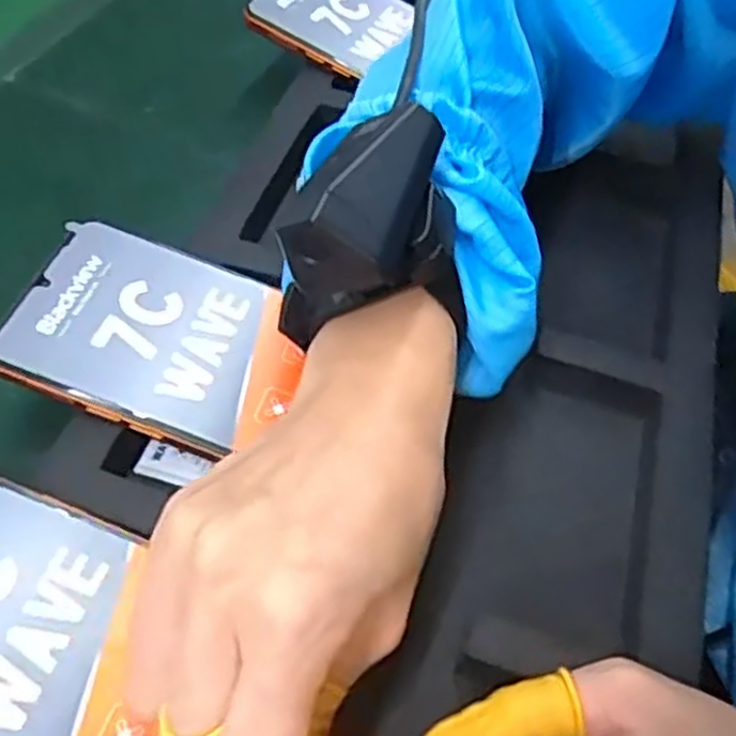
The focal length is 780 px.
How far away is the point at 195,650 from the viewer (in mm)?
208

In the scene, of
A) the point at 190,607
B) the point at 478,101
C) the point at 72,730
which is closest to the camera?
the point at 190,607

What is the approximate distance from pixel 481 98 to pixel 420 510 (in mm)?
154

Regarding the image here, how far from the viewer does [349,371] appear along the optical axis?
0.249 metres

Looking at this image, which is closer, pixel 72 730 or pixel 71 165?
pixel 72 730

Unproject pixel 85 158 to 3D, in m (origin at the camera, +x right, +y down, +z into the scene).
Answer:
(-0.152, -0.113, 0.411)

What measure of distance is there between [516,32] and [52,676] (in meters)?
0.259

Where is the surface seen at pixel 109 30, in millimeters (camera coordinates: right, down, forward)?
(-158, -205, 455)

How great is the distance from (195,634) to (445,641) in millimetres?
99

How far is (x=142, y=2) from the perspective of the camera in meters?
0.477

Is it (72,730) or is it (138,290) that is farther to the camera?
(138,290)

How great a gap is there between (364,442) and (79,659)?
10.6cm

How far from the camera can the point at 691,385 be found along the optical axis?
30.2 cm

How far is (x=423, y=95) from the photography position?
0.932 feet

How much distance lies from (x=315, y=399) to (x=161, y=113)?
0.851 ft

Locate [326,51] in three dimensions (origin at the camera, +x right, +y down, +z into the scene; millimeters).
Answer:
(-22, -167, 396)

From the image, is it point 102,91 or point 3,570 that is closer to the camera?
point 3,570

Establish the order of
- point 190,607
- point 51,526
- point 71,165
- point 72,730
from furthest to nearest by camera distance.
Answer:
point 71,165, point 51,526, point 72,730, point 190,607

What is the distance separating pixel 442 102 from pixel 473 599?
0.177 meters

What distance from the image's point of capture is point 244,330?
0.308 meters

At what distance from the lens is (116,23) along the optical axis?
464 millimetres

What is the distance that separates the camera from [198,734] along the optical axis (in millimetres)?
204

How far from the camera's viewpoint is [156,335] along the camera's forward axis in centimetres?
29.9
